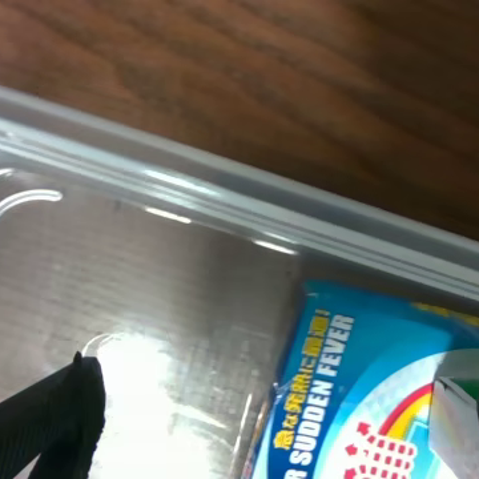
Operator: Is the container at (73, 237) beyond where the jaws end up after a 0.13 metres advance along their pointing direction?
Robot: No
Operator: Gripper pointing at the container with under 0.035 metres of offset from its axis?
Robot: No
